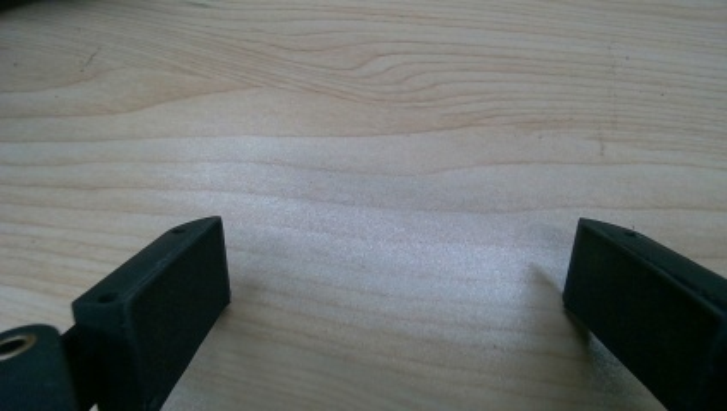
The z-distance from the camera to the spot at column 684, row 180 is 0.083 m.
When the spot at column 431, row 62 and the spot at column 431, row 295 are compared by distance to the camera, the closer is the spot at column 431, row 295.
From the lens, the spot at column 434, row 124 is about 0.092 m away.
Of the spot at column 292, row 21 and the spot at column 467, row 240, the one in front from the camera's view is the spot at column 467, row 240.
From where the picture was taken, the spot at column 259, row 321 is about 0.071 m away.
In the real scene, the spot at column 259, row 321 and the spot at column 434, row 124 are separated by 0.060 m, point to point.
